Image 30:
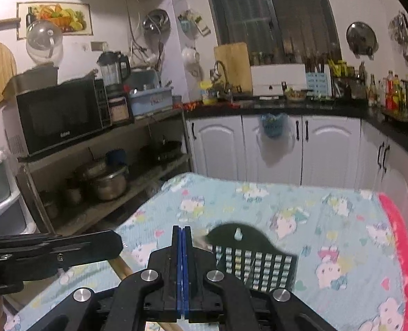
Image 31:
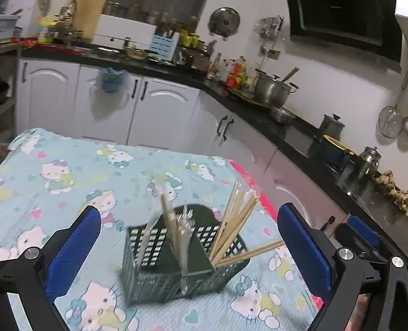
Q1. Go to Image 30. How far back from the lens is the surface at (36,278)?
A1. ~74 millimeters.

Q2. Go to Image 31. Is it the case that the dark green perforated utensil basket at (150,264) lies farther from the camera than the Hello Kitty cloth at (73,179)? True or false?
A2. False.

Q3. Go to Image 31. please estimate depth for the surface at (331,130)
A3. ~1006 millimeters.

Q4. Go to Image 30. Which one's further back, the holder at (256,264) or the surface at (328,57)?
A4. The surface at (328,57).

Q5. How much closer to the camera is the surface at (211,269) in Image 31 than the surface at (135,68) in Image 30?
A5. 1045 millimeters.

